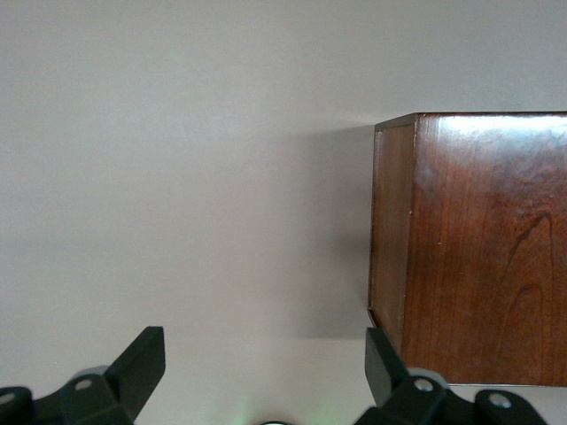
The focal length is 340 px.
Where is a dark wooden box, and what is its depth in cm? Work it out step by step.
Location: (467, 297)
Opposite edges: (467, 113), (467, 382)
Span in pixels = 382 - 113 = 269 px
Real span ~ 33.7 cm
Distance = focal length * real span / span in pixels = 340 * 33.7 / 269 = 42.6 cm
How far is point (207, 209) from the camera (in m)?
0.628
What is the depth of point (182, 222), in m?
0.634
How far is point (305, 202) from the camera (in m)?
0.619
